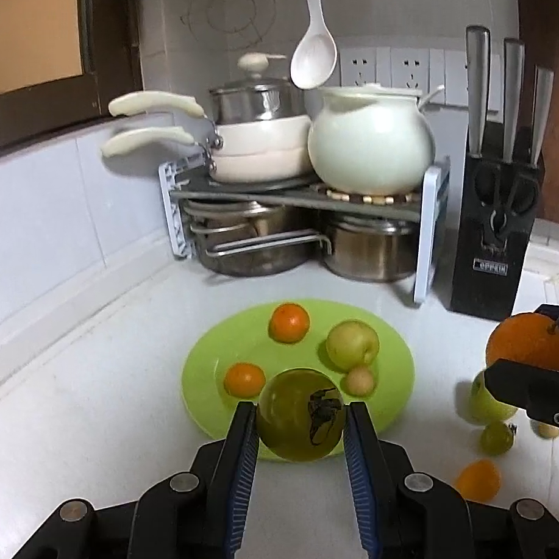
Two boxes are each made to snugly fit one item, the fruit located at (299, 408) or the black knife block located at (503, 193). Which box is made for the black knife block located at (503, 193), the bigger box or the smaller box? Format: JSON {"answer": "the bigger box"}
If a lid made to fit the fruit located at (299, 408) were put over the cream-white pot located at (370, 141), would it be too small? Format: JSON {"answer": "yes"}
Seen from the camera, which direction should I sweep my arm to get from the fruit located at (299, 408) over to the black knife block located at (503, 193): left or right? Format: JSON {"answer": "right"}
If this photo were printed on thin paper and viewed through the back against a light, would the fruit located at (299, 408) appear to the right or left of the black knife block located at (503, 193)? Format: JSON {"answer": "right"}
